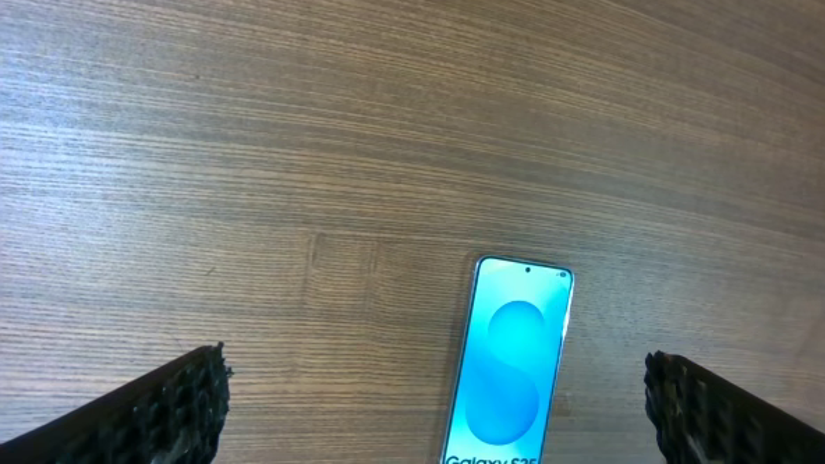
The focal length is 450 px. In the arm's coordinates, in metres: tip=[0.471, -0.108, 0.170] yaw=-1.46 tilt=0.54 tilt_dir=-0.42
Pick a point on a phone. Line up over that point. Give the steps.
Phone: pixel (521, 294)
Where the gripper would land: (355, 270)
Gap right in the picture ≈ 0.106 m
Gap up in the picture ≈ -0.017 m
Picture right, in the arm's axes = (cos(yaw), sin(yaw)) = (cos(-1.46), sin(-1.46)) = (0.111, -0.994)
Picture up, in the arm's axes = (-sin(yaw), cos(yaw)) = (0.994, 0.111)
Move = gap right × picture right + gap up × picture up = 0.106 × (0.111, -0.994) + (-0.017) × (0.994, 0.111) = (-0.005, -0.107) m
Goal = tip + move = (0.471, -0.108) + (-0.005, -0.107) = (0.466, -0.215) m
Distance to move = √((-0.005)² + (-0.107)²) = 0.107 m
Lined up before the move (within 0.02 m)? 0.107 ≥ 0.02, so no
